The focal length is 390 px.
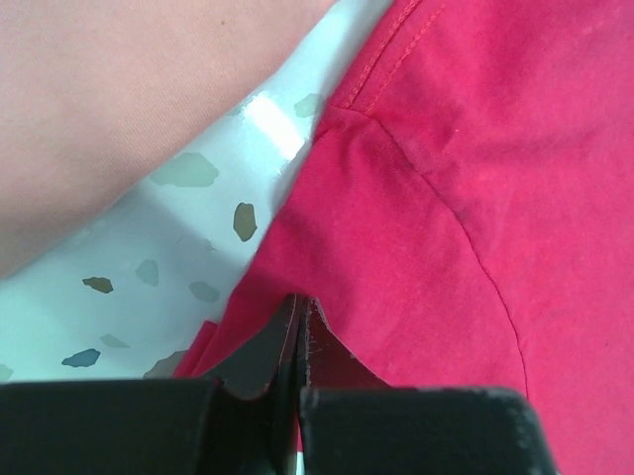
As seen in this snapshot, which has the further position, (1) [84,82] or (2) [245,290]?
(2) [245,290]

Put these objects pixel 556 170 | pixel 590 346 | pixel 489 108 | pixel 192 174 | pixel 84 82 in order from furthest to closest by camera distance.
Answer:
1. pixel 590 346
2. pixel 556 170
3. pixel 489 108
4. pixel 192 174
5. pixel 84 82

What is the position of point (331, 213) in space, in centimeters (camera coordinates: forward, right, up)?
(14.3, 0.3, 1.0)

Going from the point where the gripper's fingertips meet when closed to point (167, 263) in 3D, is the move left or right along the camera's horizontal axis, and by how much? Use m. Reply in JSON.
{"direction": "left", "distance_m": 0.045}

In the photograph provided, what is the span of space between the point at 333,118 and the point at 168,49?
6.1cm

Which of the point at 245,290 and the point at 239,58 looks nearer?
the point at 239,58

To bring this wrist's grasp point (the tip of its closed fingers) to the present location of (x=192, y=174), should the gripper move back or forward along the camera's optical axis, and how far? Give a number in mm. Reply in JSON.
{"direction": "back", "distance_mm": 22}

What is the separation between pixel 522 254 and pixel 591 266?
59 millimetres

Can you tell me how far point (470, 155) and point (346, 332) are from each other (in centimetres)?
8.7

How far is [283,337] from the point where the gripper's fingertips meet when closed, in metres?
0.049

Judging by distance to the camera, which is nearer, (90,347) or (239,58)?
(239,58)

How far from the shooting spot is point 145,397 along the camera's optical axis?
3.3 centimetres

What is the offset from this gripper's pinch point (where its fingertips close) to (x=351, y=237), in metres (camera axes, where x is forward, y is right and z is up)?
(0.000, 0.019, 0.026)

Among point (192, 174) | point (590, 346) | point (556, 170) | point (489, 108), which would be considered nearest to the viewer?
point (192, 174)

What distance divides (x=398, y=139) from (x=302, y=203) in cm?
4.2

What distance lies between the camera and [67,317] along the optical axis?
0.410 ft

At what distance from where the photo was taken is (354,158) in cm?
13.9

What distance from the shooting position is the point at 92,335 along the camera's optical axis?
12.9 centimetres

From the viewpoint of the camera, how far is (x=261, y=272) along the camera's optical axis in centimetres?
14.4

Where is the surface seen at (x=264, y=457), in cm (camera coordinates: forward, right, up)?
(5.9, -0.9, -3.3)

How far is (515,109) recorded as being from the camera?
15.0cm

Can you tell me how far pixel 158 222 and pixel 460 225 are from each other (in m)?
0.119

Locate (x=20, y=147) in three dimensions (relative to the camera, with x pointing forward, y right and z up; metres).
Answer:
(0.084, -0.067, 0.021)

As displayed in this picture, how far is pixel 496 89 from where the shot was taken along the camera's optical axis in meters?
0.146

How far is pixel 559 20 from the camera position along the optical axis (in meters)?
0.147

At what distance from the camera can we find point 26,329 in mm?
121
